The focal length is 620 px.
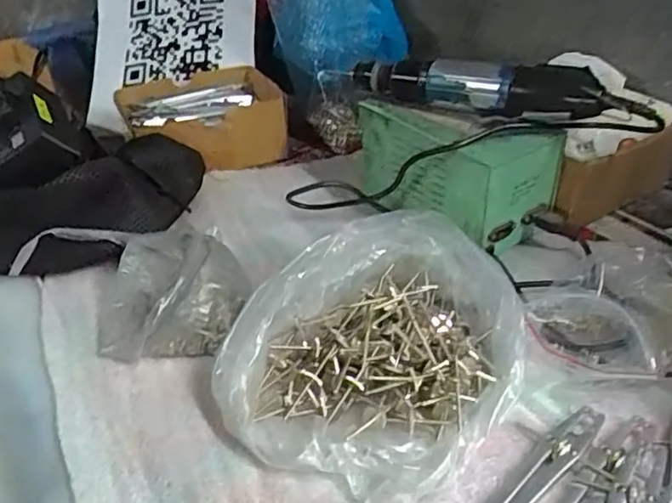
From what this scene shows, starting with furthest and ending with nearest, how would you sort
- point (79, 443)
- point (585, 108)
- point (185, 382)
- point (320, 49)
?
point (320, 49)
point (585, 108)
point (185, 382)
point (79, 443)

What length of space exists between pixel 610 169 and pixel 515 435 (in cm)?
27.1

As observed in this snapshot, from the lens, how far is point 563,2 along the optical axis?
2.339 ft

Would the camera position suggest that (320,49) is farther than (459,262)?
Yes

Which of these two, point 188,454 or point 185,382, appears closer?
point 188,454

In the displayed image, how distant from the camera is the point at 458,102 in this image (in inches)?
20.45

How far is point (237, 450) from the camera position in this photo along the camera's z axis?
36.5cm

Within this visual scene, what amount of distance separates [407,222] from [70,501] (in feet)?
0.901

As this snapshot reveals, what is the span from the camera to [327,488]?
13.58 inches

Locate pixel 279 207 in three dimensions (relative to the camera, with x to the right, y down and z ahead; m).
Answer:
(-0.054, -0.042, 0.596)

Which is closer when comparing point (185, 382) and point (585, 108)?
point (185, 382)

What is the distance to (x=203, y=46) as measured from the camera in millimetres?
750

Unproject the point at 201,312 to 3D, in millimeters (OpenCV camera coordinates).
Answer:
(-95, 43, 437)

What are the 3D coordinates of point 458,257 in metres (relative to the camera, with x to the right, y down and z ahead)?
(0.088, 0.005, 0.446)

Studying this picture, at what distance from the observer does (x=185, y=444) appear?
374 millimetres

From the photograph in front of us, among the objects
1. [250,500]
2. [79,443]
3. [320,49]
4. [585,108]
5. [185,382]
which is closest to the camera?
[250,500]

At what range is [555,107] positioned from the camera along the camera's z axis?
0.475 meters

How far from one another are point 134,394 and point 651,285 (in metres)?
0.357

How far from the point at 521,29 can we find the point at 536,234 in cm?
33.6

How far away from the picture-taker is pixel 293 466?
1.158 feet

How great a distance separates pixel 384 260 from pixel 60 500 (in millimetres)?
258

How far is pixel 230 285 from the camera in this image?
46.6cm

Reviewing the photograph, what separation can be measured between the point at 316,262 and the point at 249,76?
365 millimetres
